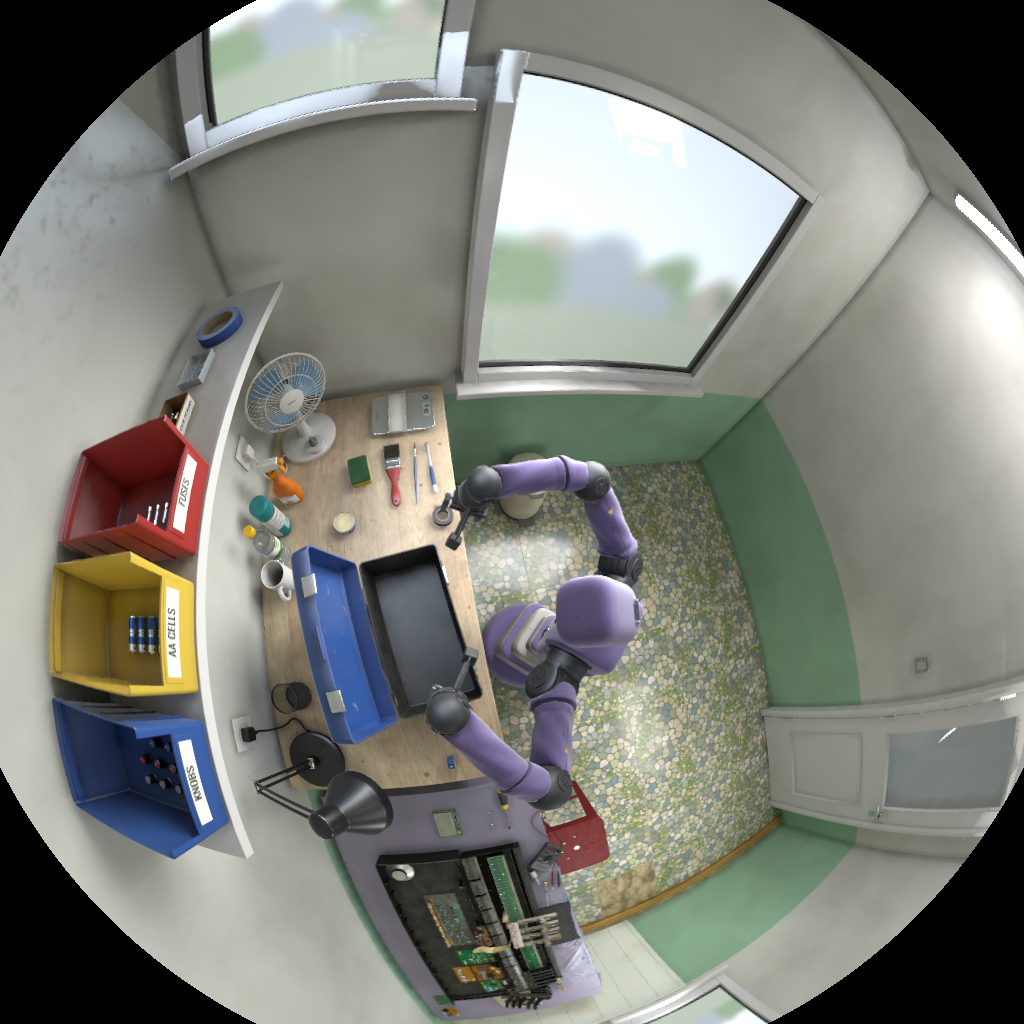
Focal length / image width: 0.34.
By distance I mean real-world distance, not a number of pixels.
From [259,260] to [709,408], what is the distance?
2232 millimetres

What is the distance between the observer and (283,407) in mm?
783

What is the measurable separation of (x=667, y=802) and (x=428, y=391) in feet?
8.448

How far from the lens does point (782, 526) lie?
5.663ft

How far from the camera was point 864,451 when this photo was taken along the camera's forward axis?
108.6 centimetres

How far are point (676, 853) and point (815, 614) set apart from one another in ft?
5.879

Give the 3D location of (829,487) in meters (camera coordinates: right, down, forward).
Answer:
(1.776, -0.137, 1.347)

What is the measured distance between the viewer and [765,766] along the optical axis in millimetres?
1544

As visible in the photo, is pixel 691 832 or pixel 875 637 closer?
pixel 875 637

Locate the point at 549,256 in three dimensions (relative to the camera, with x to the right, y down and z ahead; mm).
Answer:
(111, -757, 824)

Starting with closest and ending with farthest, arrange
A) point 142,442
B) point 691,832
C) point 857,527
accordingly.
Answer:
point 142,442 → point 857,527 → point 691,832

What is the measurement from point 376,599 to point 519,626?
0.619 meters

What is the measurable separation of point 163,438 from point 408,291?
0.811 metres

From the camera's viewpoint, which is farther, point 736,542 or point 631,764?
point 736,542

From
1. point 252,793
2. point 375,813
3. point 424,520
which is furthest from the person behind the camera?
point 424,520

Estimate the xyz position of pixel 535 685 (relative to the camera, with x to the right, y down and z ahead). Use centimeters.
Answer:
(4.7, 34.9, 63.4)

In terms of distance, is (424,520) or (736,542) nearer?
(424,520)

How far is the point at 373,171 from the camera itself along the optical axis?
1.572ft

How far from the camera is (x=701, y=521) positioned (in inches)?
88.17

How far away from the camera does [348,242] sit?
644mm

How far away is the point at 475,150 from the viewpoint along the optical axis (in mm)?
488

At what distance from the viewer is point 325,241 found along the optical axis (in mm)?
615

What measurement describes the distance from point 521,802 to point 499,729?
0.350 m
